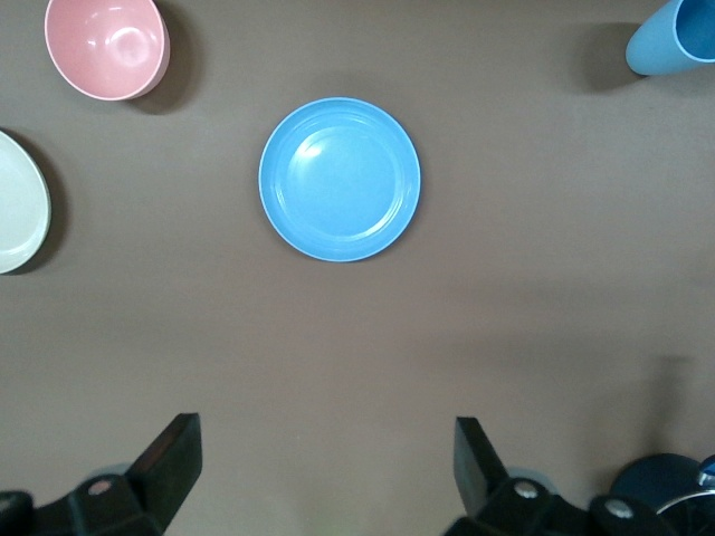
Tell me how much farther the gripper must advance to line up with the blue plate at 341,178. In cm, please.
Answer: about 40.1 centimeters
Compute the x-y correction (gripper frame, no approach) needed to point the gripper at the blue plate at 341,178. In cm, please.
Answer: 0.9 centimeters left, 13.0 centimeters up
